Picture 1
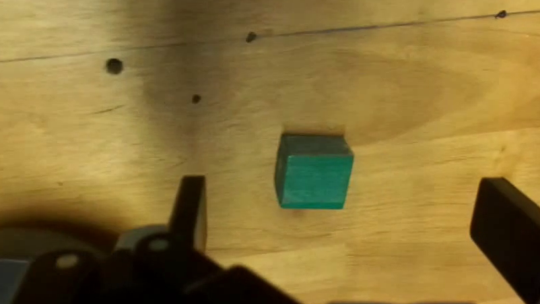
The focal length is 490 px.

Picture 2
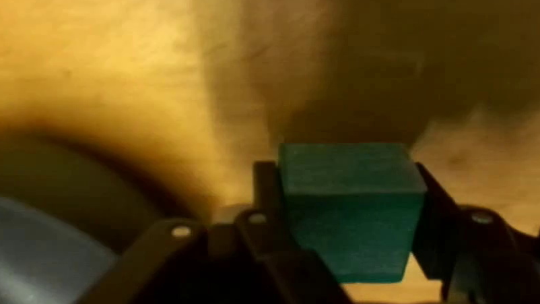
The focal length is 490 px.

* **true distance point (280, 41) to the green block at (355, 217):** 0.073 m
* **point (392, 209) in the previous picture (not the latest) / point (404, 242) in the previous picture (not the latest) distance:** 0.031 m
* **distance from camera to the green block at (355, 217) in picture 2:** 0.145 m
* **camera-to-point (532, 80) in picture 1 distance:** 0.317 m
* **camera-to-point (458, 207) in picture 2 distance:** 0.137 m
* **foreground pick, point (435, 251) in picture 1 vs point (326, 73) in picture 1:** point (326, 73) in picture 1
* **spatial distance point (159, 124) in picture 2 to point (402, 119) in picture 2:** 0.099 m
